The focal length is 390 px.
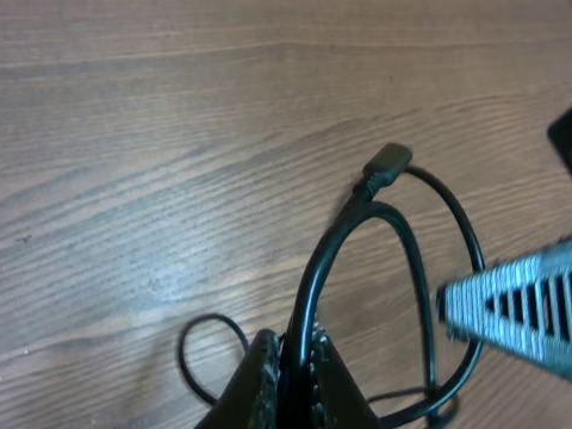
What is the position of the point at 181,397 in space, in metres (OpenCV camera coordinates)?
(-0.078, 0.137, 0.292)

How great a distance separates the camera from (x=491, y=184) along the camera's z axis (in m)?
0.488

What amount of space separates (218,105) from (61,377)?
0.256 meters

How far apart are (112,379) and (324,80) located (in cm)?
35.0

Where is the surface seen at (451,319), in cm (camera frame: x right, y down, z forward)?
(6.4, 4.1, 14.7)

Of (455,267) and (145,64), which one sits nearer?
(145,64)

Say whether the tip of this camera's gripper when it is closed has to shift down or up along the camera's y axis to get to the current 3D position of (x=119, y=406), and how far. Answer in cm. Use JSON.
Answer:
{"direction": "down", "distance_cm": 10.2}

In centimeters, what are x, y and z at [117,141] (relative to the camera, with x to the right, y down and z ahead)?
(-14.1, -6.1, 32.8)

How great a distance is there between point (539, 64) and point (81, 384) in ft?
2.464

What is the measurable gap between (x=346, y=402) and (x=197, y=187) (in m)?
0.299

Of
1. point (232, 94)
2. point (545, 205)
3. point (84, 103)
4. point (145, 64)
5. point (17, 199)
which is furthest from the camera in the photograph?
point (545, 205)

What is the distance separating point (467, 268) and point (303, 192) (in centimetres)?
21.4

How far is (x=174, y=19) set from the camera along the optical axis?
381mm

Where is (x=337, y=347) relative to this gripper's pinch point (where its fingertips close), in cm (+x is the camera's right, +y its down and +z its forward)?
(4.5, 8.7, 25.4)

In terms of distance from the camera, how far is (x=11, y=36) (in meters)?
0.320

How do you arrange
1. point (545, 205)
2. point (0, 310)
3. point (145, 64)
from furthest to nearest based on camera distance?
point (545, 205) → point (145, 64) → point (0, 310)

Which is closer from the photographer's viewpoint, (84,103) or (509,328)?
(509,328)

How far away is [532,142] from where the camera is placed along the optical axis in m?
0.547

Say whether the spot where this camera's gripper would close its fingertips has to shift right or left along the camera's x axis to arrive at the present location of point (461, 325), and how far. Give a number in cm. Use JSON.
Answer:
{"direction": "right", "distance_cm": 6.5}

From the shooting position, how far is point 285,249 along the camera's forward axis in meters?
0.357

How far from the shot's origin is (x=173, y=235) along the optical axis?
32.3 centimetres

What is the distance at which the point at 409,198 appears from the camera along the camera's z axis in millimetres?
429

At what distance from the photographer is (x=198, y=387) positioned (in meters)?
0.298

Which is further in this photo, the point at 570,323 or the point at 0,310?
the point at 0,310

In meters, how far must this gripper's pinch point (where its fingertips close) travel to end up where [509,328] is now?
0.093

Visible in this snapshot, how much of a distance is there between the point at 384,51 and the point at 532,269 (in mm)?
410

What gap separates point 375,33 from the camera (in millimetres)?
486
